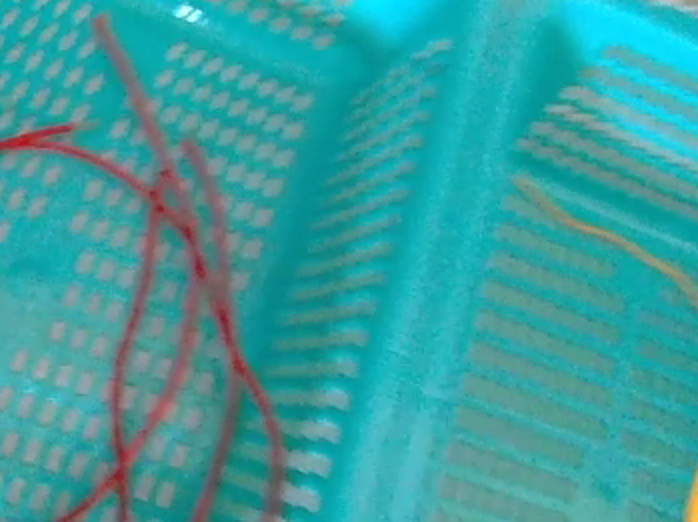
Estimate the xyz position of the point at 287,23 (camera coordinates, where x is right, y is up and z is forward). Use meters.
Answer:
(-0.028, 0.109, 0.352)

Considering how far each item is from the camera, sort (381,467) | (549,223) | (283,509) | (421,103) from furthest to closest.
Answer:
(549,223), (421,103), (283,509), (381,467)

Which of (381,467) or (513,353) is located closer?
(381,467)

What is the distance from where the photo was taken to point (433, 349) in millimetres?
245

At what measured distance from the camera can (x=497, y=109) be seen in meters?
0.272

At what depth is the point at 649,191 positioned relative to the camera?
385 millimetres

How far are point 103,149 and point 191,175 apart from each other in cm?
3.9

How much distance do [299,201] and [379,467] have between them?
150 millimetres

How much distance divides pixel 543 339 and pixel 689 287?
0.088m

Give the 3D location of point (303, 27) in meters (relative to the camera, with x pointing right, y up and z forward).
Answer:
(-0.021, 0.107, 0.353)

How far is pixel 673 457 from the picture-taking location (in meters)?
0.376

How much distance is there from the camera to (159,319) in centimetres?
32.5

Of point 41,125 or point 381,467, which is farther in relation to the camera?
point 41,125

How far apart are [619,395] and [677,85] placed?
0.145 m

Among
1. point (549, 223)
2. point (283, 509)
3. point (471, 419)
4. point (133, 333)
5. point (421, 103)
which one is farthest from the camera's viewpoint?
point (549, 223)

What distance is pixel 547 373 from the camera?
367mm

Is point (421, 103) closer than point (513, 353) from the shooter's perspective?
Yes

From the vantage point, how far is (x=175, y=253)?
332 millimetres

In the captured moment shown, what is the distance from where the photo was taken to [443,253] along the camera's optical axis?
25.4 centimetres

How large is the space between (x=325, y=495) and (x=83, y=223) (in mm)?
160

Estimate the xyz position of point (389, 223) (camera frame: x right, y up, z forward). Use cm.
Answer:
(1.4, 1.3, 27.1)

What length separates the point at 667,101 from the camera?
33.3 cm

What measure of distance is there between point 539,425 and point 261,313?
0.443ft
